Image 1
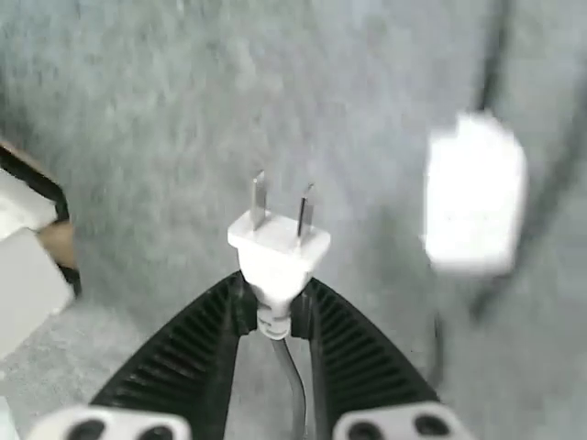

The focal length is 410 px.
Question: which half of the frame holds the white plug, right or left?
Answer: right

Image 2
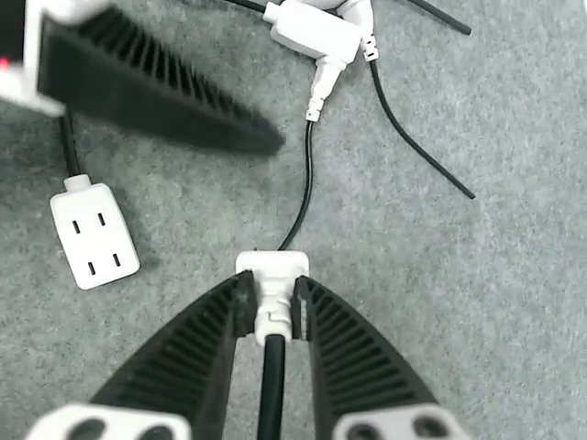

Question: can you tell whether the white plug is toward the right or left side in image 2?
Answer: left

